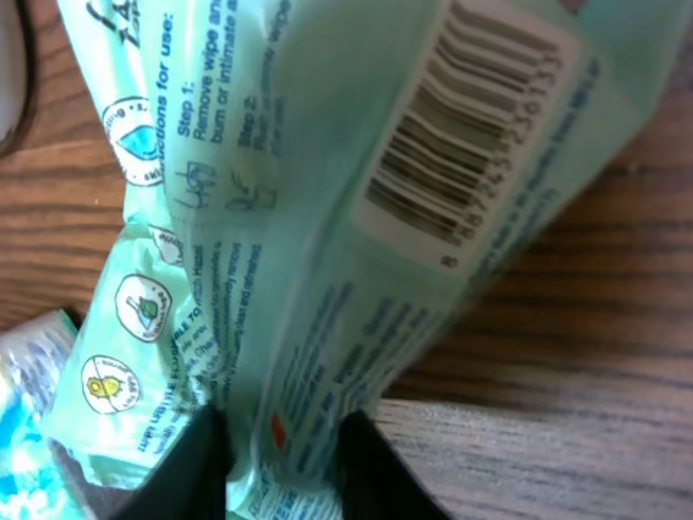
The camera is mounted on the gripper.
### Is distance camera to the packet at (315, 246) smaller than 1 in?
no

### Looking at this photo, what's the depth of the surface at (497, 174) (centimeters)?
The depth is 7.2 cm.

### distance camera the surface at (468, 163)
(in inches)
2.8 in from the camera.

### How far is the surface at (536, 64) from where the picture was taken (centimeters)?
Estimated at 6.7 cm.

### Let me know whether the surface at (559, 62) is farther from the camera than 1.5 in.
yes

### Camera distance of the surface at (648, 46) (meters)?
Looks like 0.073 m.

